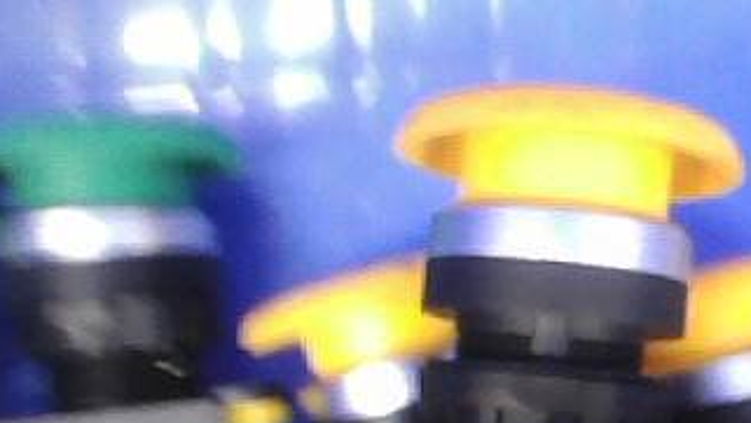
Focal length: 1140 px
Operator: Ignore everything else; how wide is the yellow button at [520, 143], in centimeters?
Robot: roughly 1.3 centimeters
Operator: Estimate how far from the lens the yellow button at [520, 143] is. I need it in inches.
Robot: roughly 5.0 inches
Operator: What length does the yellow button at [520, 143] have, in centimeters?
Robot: roughly 4.0 centimeters
